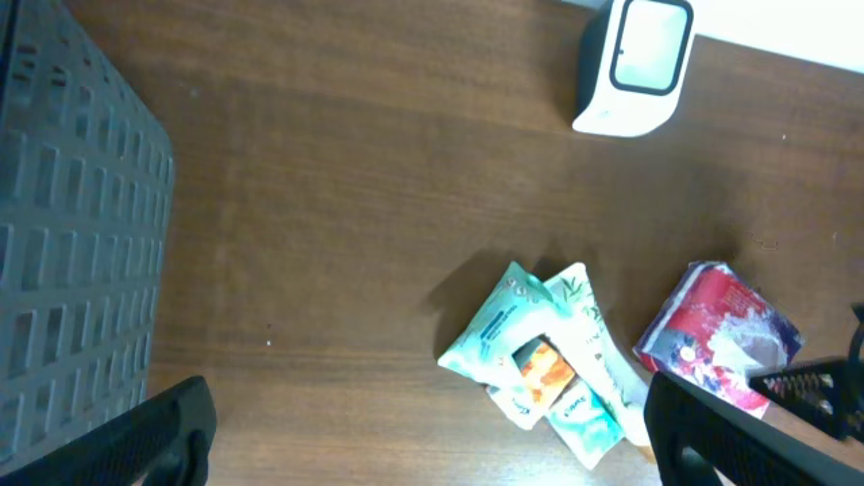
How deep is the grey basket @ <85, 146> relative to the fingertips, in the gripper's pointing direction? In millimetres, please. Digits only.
148

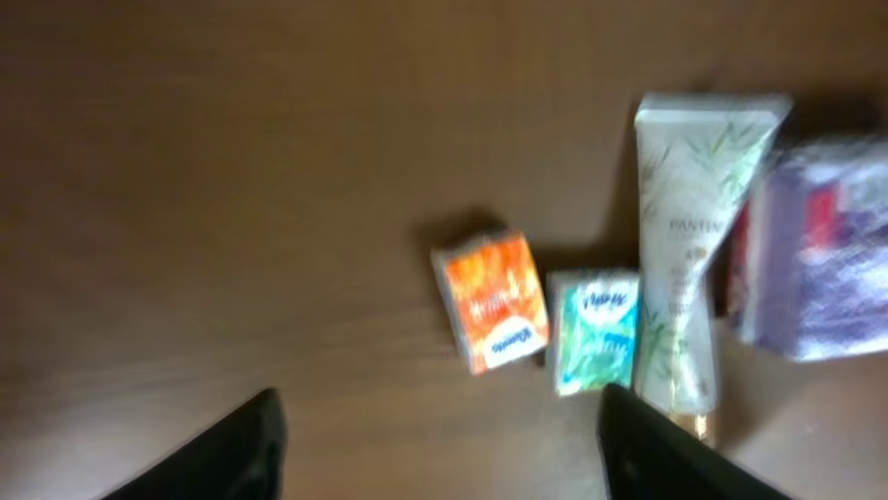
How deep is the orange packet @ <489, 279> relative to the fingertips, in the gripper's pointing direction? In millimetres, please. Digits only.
153

